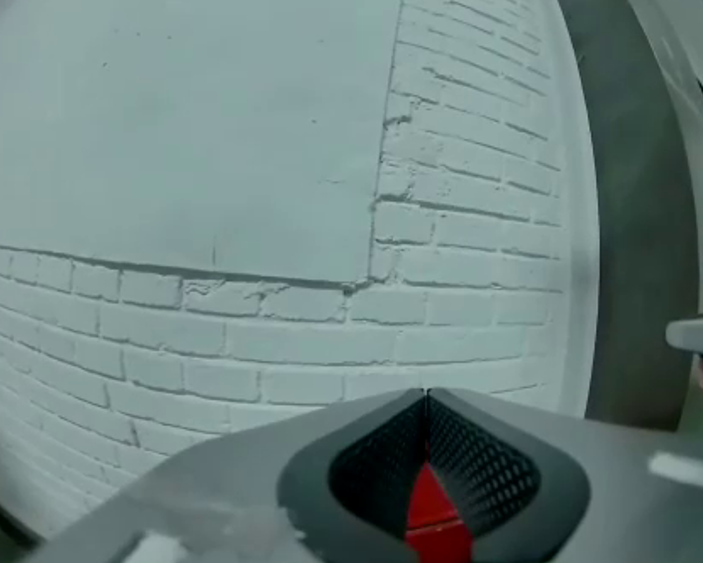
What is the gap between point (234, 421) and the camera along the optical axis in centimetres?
36.4

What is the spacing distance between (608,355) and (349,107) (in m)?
0.623

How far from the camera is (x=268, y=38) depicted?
0.316 metres

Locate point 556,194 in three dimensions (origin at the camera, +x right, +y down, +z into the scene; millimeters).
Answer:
(388, -166, 371)

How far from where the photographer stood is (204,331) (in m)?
0.351

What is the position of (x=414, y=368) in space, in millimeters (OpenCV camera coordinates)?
(91, 135, 376)

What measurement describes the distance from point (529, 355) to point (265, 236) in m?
0.482

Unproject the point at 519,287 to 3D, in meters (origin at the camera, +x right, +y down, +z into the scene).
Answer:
(0.285, 0.015, 0.378)

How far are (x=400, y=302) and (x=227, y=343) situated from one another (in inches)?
9.83

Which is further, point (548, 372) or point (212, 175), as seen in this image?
point (548, 372)

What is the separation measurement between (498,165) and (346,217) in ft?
0.912

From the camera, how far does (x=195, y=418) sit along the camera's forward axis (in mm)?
359

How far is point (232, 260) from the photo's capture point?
34.5cm

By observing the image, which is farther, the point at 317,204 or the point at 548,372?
the point at 548,372

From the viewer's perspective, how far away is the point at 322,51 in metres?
0.325

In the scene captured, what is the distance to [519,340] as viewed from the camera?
386 mm

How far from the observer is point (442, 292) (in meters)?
0.369

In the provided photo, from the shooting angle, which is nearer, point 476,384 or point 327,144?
point 327,144

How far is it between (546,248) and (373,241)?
1.060 ft

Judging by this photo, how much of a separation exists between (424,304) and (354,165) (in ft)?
0.747

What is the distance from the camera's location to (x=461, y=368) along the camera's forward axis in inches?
15.02
